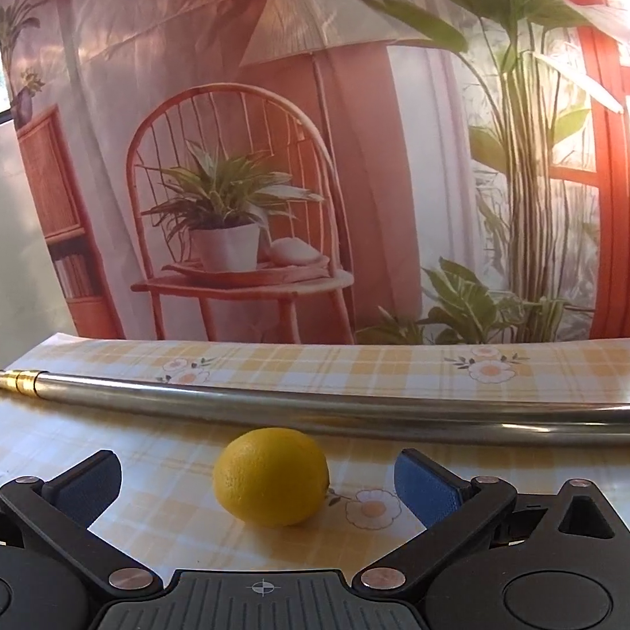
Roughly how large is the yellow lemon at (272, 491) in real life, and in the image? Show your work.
True size ≈ 5.3 cm
Opposite edges: (264, 428), (277, 528)
Apparent size = √((277 − 264)² + (528 − 428)²) = 101 px
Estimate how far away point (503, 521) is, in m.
0.073
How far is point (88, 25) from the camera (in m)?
0.596
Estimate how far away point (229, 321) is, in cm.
81.0
